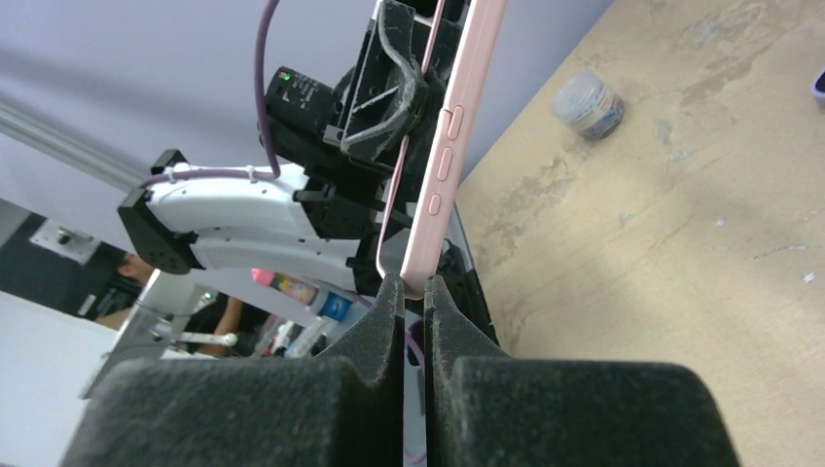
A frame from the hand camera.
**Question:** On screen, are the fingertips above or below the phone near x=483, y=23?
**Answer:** Below.

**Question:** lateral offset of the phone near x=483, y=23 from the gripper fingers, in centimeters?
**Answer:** Right: 2.2 centimeters.

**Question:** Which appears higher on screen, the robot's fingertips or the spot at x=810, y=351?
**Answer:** The robot's fingertips.

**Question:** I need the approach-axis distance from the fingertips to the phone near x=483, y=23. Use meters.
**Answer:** 0.056 meters.

